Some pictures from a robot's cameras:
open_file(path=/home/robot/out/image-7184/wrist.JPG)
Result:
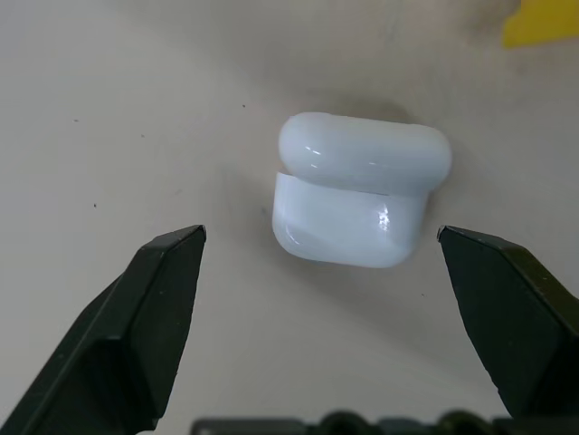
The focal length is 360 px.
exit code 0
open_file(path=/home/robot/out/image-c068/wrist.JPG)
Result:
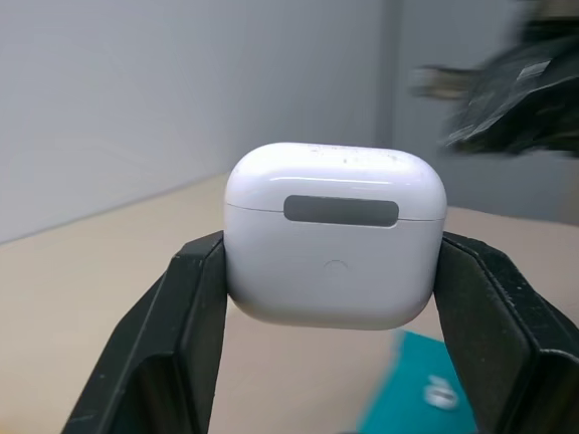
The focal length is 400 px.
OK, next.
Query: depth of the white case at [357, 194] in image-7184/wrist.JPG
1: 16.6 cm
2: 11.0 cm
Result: 2: 11.0 cm
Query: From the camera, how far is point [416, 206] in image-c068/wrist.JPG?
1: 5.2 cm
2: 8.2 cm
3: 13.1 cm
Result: 2: 8.2 cm
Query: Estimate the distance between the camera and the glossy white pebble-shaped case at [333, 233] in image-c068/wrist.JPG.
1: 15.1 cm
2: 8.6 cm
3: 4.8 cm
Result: 2: 8.6 cm
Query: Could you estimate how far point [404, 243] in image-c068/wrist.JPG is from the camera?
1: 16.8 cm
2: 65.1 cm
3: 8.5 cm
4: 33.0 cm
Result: 3: 8.5 cm
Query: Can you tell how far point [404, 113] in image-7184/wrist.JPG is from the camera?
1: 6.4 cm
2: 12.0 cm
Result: 2: 12.0 cm
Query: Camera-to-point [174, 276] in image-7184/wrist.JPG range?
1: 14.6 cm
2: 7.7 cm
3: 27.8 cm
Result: 2: 7.7 cm
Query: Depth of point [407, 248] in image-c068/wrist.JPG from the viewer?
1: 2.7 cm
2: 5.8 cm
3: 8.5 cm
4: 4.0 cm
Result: 3: 8.5 cm
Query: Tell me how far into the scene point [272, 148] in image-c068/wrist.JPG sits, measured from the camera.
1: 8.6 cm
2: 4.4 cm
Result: 1: 8.6 cm
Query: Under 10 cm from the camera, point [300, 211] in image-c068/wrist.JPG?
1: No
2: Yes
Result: 2: Yes
